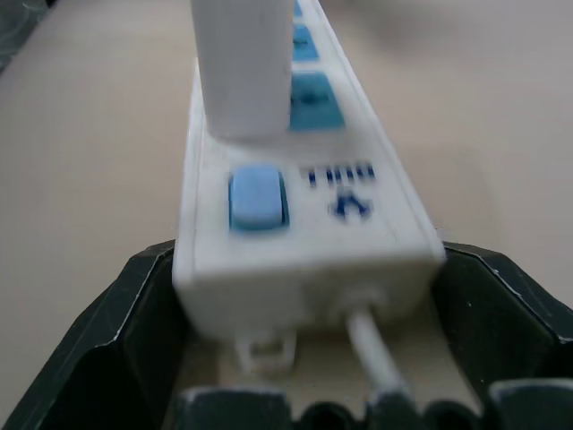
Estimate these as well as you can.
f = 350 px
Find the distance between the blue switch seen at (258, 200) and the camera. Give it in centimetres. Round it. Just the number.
8
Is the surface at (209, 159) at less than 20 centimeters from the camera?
yes
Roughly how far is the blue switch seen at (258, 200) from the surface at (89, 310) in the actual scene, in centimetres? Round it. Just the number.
4
